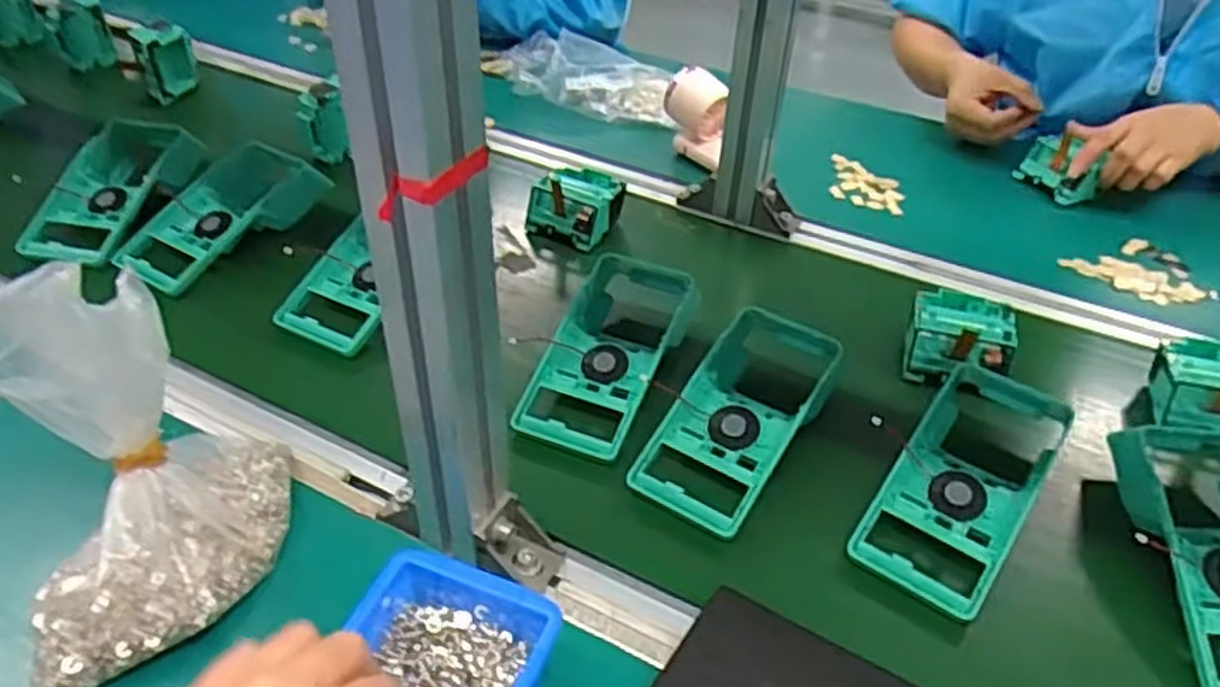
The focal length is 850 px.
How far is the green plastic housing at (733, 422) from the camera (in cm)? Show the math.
Opposite edges: (801, 324), (675, 514)
Physical span ≈ 16.0 cm
Span in pixels = √((801 - 675)² + (514 - 324)²) = 228 px
Depth = focal length · physical span / span in pixels = 850 · 16.0 / 228 = 59.6 cm
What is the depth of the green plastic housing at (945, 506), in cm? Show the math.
Opposite edges: (1017, 380), (905, 590)
Physical span ≈ 15.5 cm
Span in pixels = √((1017 - 905)² + (590 - 380)²) = 238 px
Depth = focal length · physical span / span in pixels = 850 · 15.5 / 238 = 55.4 cm
